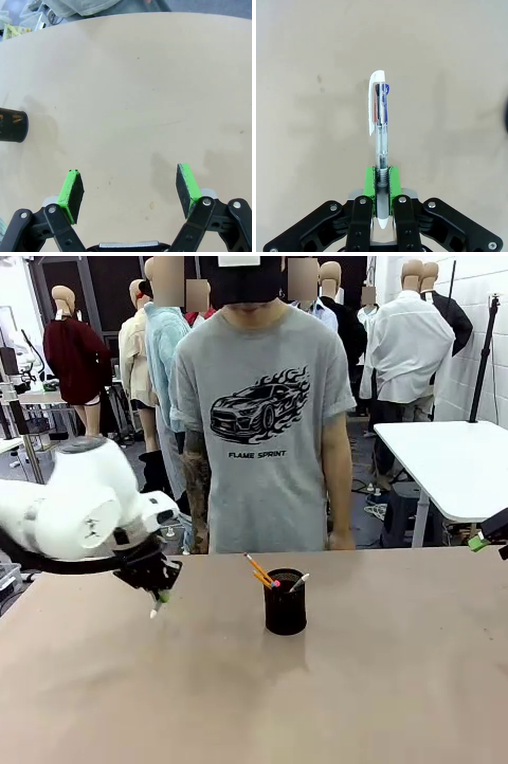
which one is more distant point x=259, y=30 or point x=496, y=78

point x=496, y=78

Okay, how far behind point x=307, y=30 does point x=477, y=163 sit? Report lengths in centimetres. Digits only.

3.5

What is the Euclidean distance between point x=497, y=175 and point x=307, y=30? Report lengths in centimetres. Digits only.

34.9

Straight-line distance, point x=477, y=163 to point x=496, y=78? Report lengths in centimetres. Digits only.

13.2

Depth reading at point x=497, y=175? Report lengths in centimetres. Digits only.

25.6

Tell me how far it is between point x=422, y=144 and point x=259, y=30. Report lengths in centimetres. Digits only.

28.1

